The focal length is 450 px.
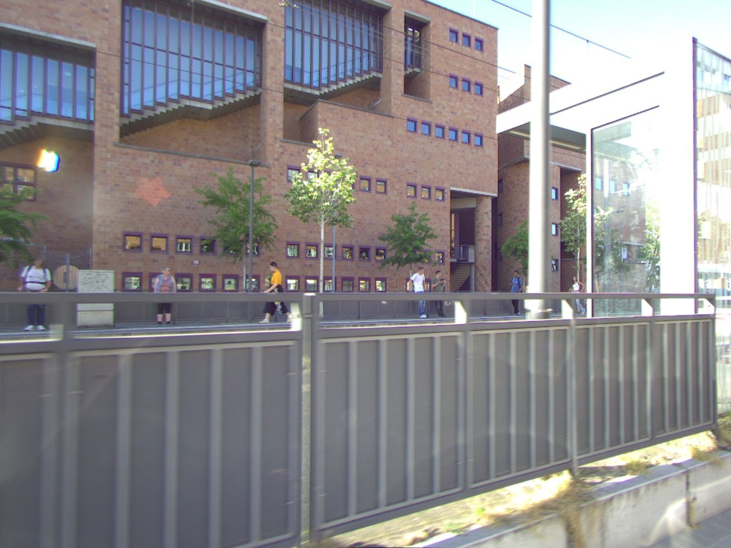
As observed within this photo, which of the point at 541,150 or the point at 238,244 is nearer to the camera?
the point at 541,150

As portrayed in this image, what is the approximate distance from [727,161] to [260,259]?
81.8 ft

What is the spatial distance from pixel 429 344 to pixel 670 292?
7.30m

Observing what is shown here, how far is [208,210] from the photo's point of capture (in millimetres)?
25375

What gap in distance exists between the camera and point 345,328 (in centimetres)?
1228

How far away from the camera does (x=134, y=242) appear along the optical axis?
27235 mm

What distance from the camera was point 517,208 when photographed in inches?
1663

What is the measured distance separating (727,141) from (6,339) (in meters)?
11.5

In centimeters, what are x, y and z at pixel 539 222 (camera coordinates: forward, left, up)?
(235, -93, 26)

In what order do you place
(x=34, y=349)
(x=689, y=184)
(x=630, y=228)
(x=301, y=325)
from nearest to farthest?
(x=689, y=184), (x=34, y=349), (x=301, y=325), (x=630, y=228)

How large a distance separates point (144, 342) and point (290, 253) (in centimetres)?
1760

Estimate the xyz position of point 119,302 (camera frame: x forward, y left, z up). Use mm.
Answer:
(12287, 6487, -718)

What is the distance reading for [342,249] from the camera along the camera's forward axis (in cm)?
3307

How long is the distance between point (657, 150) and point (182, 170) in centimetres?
2521

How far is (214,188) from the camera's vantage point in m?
22.9

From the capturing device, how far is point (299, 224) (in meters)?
27.7

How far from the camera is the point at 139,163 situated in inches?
944

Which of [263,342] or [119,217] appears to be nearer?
[263,342]

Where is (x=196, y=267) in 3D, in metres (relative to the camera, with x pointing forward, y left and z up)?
(25.10, 9.17, 0.33)

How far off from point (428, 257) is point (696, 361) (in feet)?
81.4

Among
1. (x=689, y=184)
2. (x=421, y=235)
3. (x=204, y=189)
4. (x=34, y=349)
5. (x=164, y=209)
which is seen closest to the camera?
(x=689, y=184)

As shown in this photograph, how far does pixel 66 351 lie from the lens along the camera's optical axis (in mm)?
8396
